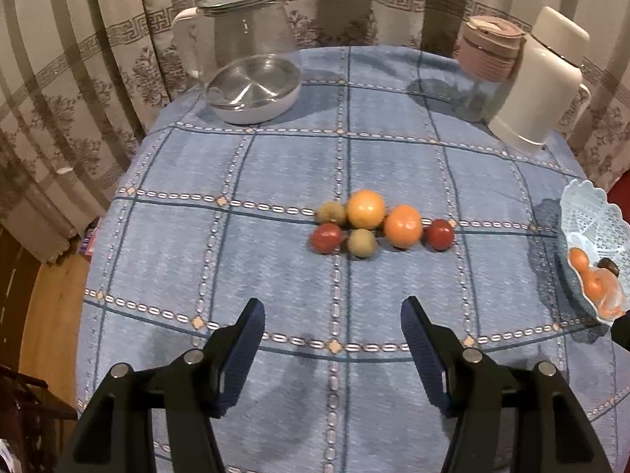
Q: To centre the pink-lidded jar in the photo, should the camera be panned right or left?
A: Right
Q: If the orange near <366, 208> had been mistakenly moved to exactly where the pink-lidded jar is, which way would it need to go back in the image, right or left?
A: Left
